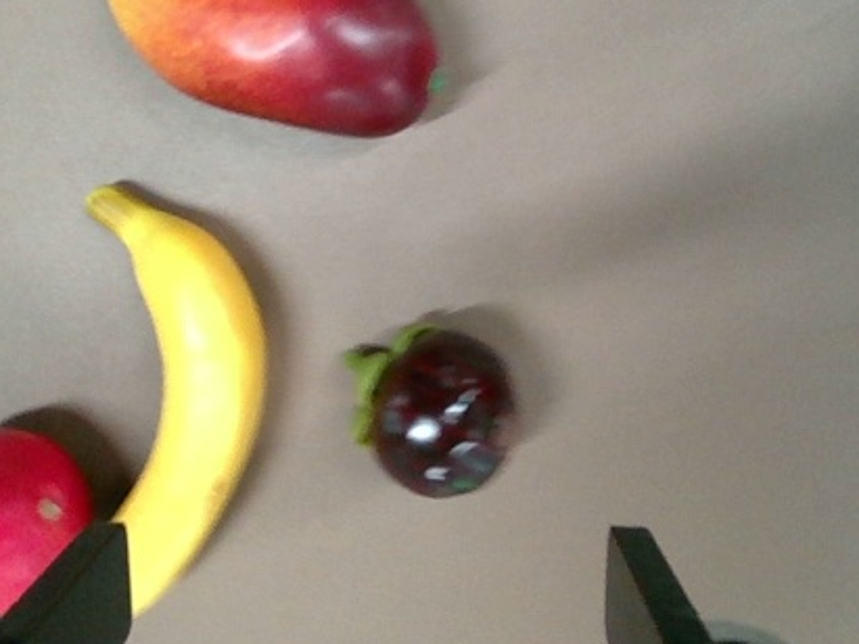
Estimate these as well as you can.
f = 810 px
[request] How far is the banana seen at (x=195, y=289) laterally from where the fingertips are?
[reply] Something like 75 mm to the left.
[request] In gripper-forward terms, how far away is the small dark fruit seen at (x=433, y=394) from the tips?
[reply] Close to 124 mm.
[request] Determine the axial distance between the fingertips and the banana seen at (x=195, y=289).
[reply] Looks like 148 mm.
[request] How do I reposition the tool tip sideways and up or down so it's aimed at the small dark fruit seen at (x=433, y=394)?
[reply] Shift 15 mm to the right and 5 mm up.
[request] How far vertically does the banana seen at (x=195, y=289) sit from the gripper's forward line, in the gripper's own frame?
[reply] 39 mm up in the wrist view.
